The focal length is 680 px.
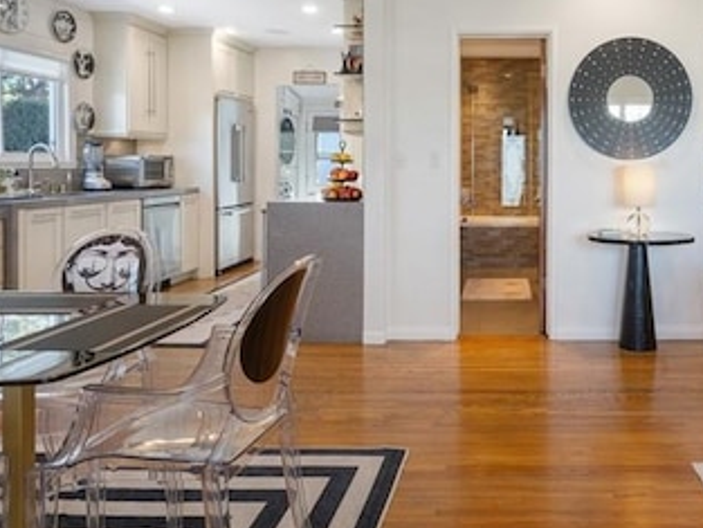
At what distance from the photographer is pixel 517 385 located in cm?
371

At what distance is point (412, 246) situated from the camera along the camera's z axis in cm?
474

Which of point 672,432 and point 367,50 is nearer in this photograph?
point 672,432

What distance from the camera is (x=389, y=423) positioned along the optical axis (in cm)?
331

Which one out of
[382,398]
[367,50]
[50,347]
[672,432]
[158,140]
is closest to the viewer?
[50,347]

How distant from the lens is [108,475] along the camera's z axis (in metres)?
2.95

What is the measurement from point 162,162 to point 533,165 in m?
4.23

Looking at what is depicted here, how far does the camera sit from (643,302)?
4.17 metres

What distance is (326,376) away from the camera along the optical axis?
4.12 m

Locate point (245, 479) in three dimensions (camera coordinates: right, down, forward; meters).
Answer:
(-0.37, 0.81, 2.86)

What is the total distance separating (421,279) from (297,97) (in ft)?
15.0

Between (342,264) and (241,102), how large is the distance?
3.85 metres

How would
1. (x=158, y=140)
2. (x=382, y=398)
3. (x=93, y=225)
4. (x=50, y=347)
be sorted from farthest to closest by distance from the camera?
1. (x=158, y=140)
2. (x=93, y=225)
3. (x=382, y=398)
4. (x=50, y=347)

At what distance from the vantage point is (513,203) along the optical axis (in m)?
8.47

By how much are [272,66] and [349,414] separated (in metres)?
5.84

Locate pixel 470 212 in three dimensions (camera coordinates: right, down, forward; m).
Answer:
(1.53, -0.66, 8.61)

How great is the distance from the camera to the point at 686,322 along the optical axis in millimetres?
4403

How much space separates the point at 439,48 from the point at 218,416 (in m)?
3.26

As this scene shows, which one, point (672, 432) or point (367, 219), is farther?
point (367, 219)

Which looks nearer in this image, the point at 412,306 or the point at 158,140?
the point at 412,306

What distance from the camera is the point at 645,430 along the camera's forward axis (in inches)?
117

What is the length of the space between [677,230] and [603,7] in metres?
1.61

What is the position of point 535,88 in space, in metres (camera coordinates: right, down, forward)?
(2.32, -2.22, 8.24)
